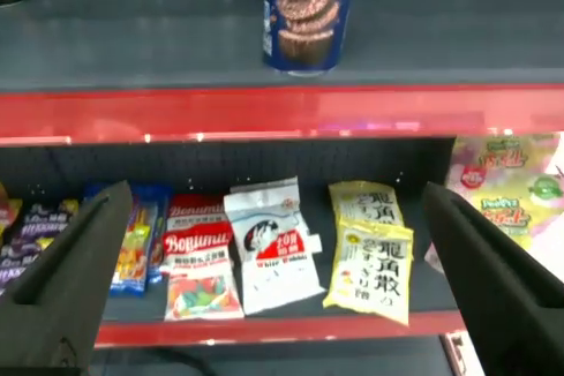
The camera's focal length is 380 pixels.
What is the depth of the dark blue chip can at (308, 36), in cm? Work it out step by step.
Real size ≈ 6.0 cm
Edge pixels: (264, 36), (343, 36)
Size in the image = 343 - 264 = 79 px
Depth = focal length · real size / size in the image = 380 · 6.0 / 79 = 28.9 cm
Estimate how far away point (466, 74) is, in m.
0.306
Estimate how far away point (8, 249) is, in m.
0.687
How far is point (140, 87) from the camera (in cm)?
30.0
